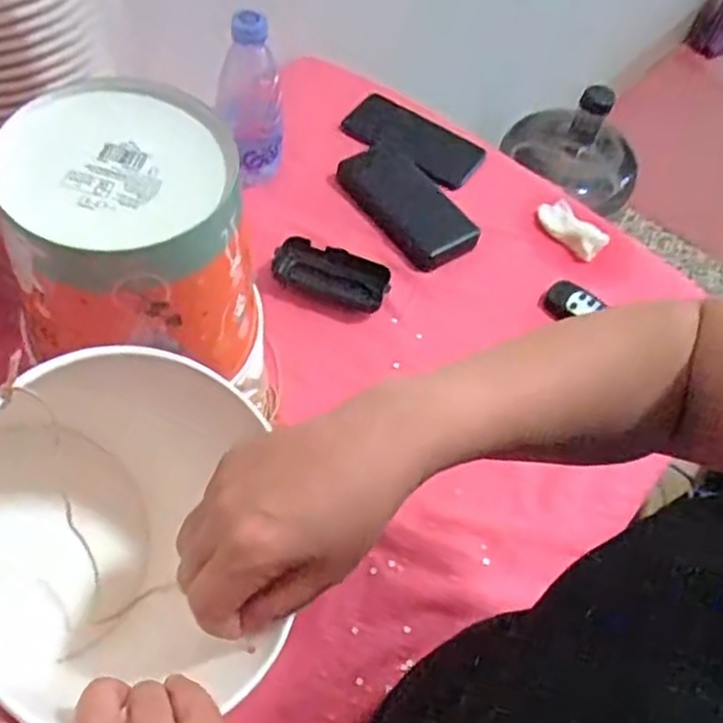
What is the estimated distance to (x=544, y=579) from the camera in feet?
1.853

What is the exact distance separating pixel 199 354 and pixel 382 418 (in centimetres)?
15.4

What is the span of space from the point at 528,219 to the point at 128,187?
19.18 inches

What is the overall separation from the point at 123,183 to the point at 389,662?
14.59 inches

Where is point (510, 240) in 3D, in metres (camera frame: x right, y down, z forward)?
(0.147, -0.119, 0.756)

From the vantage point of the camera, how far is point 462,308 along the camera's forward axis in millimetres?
719

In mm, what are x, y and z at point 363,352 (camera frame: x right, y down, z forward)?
(1, -7, 666)

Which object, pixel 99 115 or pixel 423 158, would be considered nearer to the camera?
pixel 99 115

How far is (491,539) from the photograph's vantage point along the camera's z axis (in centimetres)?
57.7

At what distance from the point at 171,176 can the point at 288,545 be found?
22.2cm

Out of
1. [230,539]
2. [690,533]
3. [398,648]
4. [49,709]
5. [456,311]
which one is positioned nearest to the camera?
[230,539]

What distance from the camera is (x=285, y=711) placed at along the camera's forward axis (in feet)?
1.577

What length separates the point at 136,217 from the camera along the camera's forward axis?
0.379 m

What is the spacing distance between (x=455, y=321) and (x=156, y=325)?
1.222ft

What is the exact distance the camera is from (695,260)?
6.001ft

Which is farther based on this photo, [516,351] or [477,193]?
[477,193]

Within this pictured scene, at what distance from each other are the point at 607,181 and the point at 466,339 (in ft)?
3.098

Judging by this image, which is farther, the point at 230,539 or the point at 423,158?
the point at 423,158

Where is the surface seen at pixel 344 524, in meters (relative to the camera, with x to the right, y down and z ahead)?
(-0.007, 0.068, 0.294)

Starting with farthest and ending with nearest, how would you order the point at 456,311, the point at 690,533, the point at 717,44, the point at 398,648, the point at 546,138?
the point at 717,44 → the point at 546,138 → the point at 456,311 → the point at 398,648 → the point at 690,533

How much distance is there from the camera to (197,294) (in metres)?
0.402

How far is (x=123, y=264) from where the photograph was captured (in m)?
0.359

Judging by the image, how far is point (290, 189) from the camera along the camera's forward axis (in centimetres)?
76.5
